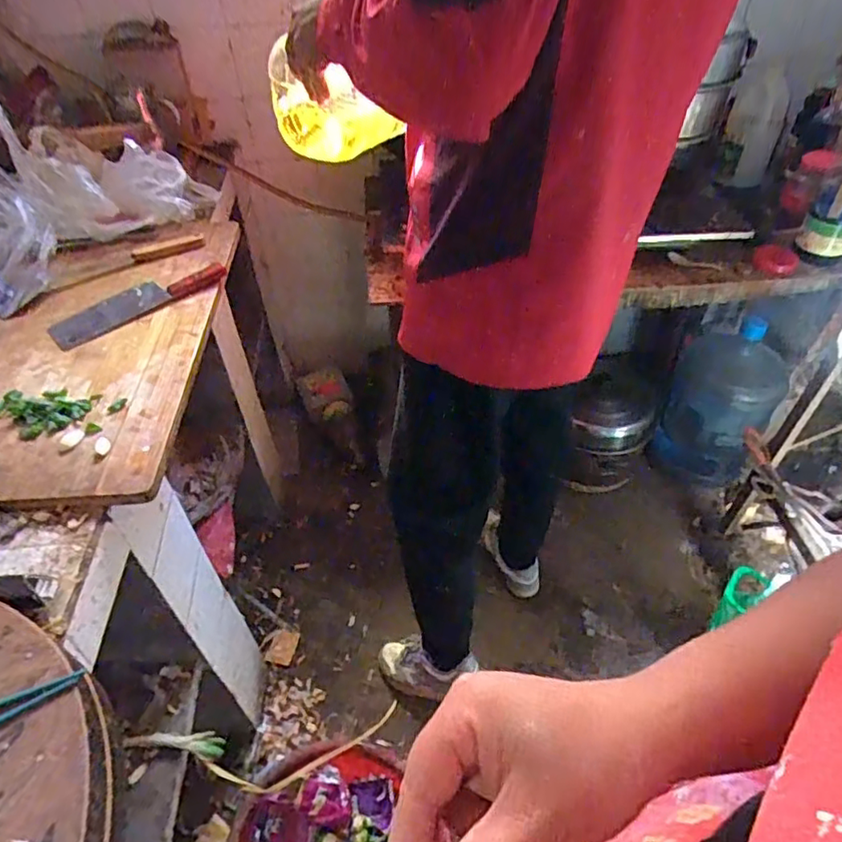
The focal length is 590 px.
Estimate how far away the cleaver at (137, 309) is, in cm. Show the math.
Edge pixels: (52, 340), (221, 264)
Physical size ≈ 29.4 cm
Size in pixels = sqrt((221 - 52)^2 + (340 - 264)^2) = 185 px
Depth = focal length * physical size / size in pixels = 590 * 29.4 / 185 = 93.8 cm
